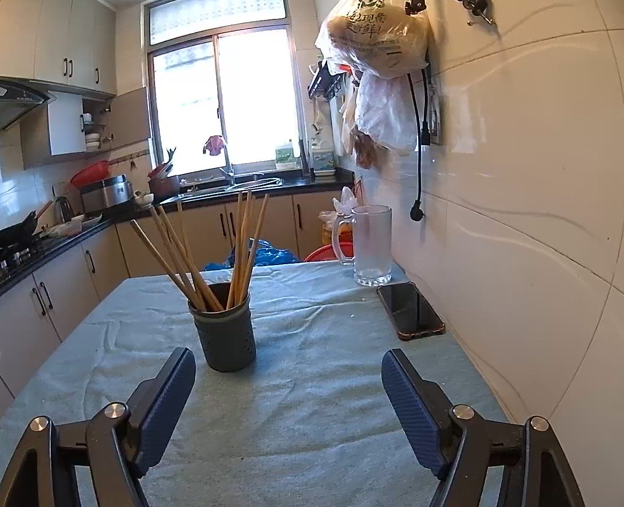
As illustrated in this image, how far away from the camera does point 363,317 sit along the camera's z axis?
1.555ft

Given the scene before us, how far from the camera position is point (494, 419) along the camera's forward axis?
243 millimetres

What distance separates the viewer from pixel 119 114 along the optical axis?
1693 mm

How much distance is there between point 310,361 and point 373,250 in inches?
10.63

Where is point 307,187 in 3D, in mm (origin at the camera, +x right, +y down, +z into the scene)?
(-24, -353, 1536)

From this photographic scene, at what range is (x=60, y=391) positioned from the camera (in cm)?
27.9

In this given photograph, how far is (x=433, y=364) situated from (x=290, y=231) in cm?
130.9

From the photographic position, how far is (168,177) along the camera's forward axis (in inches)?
69.11

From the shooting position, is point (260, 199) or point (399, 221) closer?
point (399, 221)

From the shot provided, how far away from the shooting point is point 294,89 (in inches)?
75.06

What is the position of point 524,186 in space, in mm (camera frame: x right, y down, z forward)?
(333, -109, 357)

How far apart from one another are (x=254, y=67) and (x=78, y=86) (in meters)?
1.27

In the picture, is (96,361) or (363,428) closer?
(363,428)

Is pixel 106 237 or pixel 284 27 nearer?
pixel 106 237

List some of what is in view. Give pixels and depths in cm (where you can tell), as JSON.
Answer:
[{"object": "glass mug", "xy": [369, 244]}, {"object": "dark phone", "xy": [409, 311], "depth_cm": 46.5}, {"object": "cup", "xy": [224, 337], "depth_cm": 33.9}]

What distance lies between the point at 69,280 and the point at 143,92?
152.0 centimetres

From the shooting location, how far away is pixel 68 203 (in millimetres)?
1427

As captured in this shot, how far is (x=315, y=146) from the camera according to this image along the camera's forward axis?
6.077 feet
